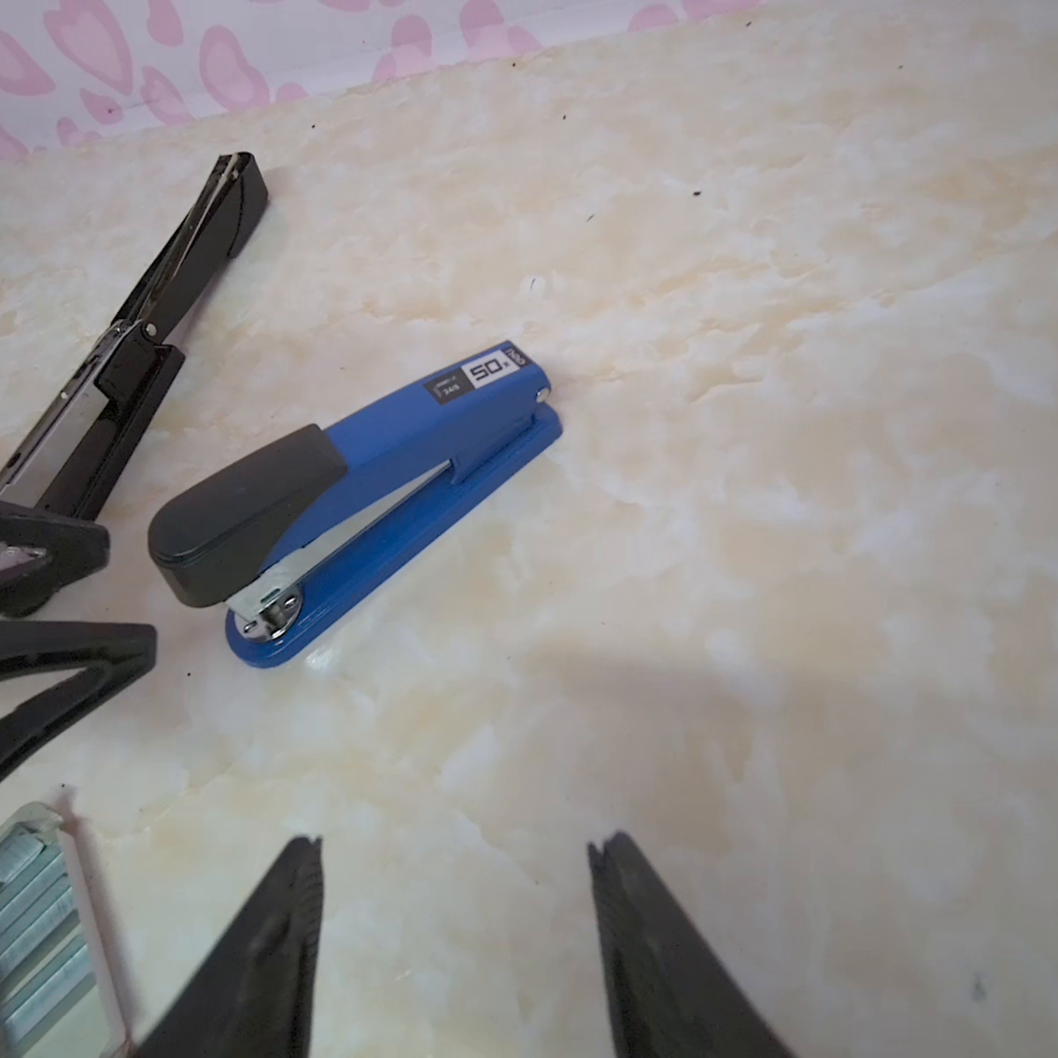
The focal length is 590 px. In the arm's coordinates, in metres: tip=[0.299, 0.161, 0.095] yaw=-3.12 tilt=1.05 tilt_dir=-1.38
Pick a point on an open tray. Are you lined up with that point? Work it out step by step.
Open tray: at (50, 1025)
Going straight down, the gripper lands at: (536, 894)
Offset right in the image ≈ -0.155 m
Offset up in the image ≈ -0.032 m
Image right, in the arm's axes = (cos(yaw), sin(yaw)) = (cos(-3.12), sin(-3.12)) = (-1.000, -0.022)
Image up, in the arm's axes = (-sin(yaw), cos(yaw)) = (0.022, -1.000)
Move = offset right * image right + offset up * image up = -0.155 * (-1.000, -0.022) + (-0.032) * (0.022, -1.000) = (0.154, 0.035) m
New position = tip + move = (0.299, 0.161) + (0.154, 0.035) = (0.453, 0.196) m
Length of the move = sqrt(0.154^2 + 0.035^2) = 0.158 m
Lined up (within 0.02 m)? 0.158 >= 0.02, so no
